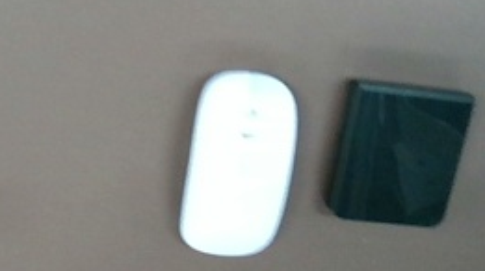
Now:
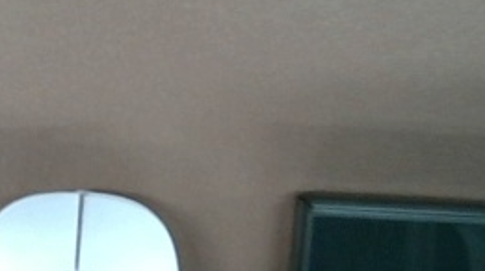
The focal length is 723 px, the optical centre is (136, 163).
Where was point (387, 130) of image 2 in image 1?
[394, 51]
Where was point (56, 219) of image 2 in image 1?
[242, 84]
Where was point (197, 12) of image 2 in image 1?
out of view
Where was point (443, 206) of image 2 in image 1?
[416, 89]
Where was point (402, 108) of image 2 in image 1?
[402, 41]
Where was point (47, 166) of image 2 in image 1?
[230, 58]
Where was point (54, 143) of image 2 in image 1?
[235, 48]
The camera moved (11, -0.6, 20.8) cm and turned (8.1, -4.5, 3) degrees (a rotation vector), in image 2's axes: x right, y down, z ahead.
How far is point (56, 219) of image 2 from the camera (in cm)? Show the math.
Match in image 1: (242, 84)
Lens distortion: small
With the camera's turn undone = (242, 84) rotated by (-8.1, 4.5, -3) degrees = (298, 179)
Shift in x = 298 - 56 = 242 px
Pixels from centre = 298 - 136 = 162 px
Depth = (focal length × move right - pixels from centre × move ahead) / shift = (723 × 11 - 162 × 20.8) / 242 = (7953 - 3369.6) / 242 = 4583.4 / 242 = 18.9 cm
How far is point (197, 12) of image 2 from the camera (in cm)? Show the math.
Match in image 1: out of view, so can't triangulate
Estimated depth ≈ 19.6 cm
